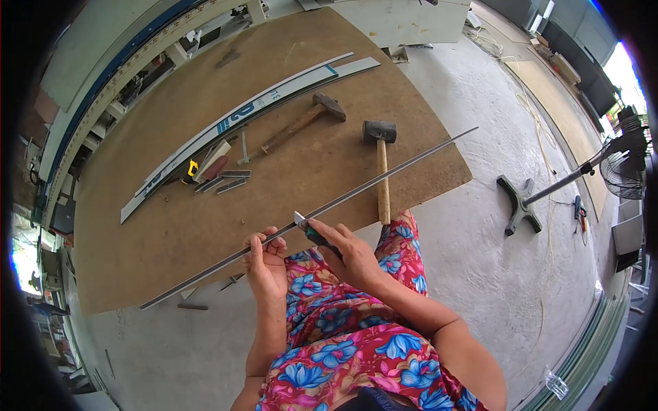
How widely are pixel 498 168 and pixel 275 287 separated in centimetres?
137.1

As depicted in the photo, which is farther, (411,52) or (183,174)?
(411,52)

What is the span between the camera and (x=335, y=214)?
19.68 inches

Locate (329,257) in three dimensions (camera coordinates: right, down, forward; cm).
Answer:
(-1.0, 8.1, 33.2)

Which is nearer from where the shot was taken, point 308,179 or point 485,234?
point 308,179

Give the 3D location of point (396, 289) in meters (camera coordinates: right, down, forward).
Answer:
(0.101, 0.138, 0.325)

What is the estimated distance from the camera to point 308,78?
567 mm

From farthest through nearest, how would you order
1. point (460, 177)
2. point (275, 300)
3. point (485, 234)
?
point (485, 234) > point (460, 177) > point (275, 300)

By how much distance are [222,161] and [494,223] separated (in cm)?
130.8

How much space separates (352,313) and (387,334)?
0.358ft

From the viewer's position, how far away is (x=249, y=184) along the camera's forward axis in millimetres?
526

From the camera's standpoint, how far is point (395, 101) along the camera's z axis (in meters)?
0.57

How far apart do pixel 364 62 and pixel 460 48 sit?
166.4 cm

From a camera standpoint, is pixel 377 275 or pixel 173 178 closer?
pixel 377 275

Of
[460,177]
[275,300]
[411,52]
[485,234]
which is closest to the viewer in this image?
[275,300]

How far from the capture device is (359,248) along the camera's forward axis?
329mm

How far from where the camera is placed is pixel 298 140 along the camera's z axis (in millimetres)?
546

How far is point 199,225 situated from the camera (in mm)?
500

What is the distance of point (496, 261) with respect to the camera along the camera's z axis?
2.909 ft

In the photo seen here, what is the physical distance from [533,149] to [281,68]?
1.75 metres

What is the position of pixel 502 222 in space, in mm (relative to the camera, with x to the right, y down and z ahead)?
(966, 92, 951)

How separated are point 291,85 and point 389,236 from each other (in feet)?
1.76

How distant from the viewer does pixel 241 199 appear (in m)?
0.52
